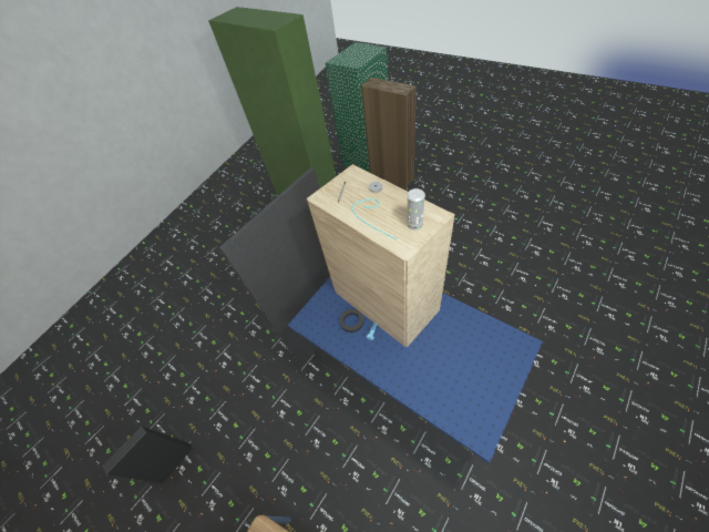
What distance is the can located at (414, 208) from the camera at?
Answer:
approx. 102 centimetres
ok so the surface at (386, 318) and the surface at (669, 458), which one is further away from the camera in this shot
Answer:
the surface at (669, 458)
Check whether the surface at (324, 153) lies at a greater depth than the surface at (299, 435).
Answer:
yes
camera to the surface at (215, 333) distance pls
Answer:
approx. 264 centimetres
